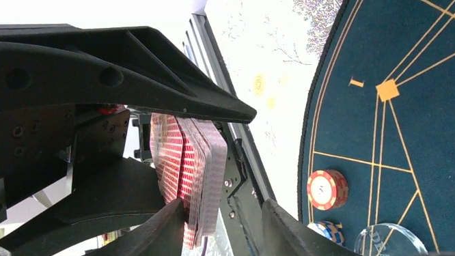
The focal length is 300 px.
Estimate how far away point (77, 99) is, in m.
0.115
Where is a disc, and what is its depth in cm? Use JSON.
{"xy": [327, 187], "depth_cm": 29.0}
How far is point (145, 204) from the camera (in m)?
0.177
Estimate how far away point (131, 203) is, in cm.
17.5
